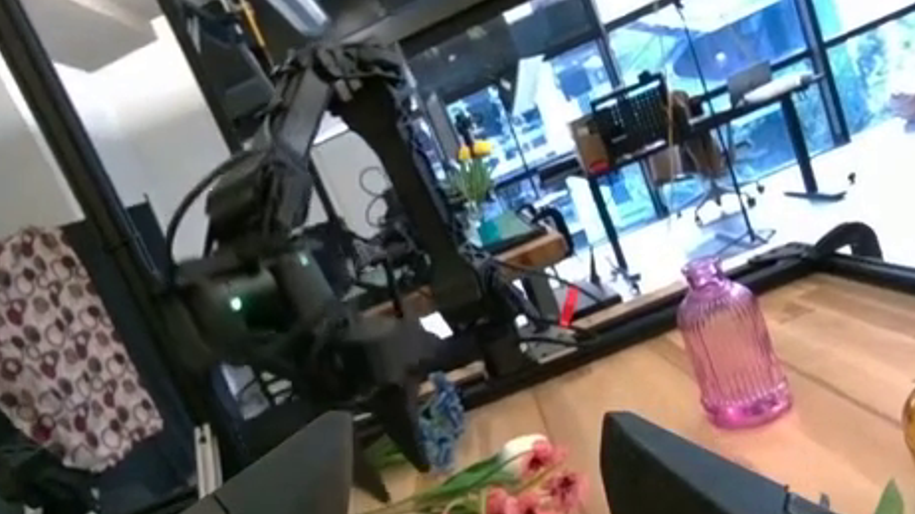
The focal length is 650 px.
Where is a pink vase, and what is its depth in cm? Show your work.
Location: (745, 393)
Edges: (699, 258), (754, 424)
Size in the image = sqrt((754 - 699)^2 + (424 - 258)^2) = 175 px
Actual size ≈ 13.2 cm
Depth = focal length * actual size / size in the image = 650 * 13.2 / 175 = 49.0 cm
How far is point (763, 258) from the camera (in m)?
0.772
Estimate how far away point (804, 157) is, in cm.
409.7
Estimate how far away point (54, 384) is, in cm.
318.2
